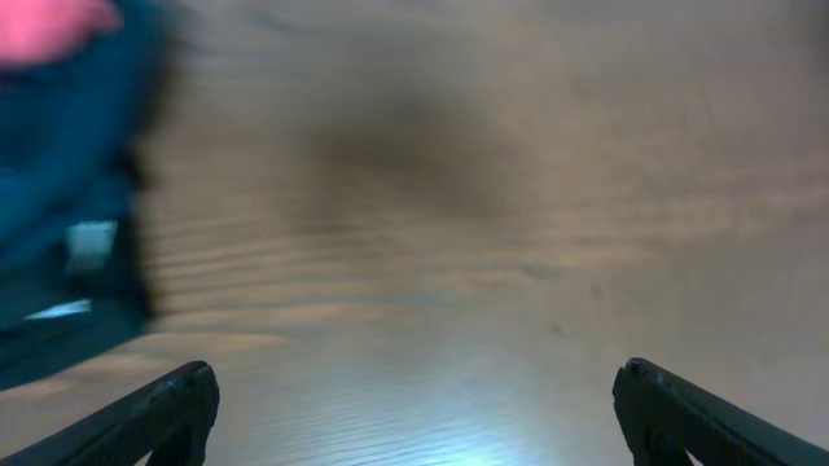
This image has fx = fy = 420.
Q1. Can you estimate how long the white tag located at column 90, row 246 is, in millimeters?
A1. I make the white tag located at column 90, row 246 about 32 millimeters.

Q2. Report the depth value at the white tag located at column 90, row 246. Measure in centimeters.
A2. The depth is 26 centimeters.

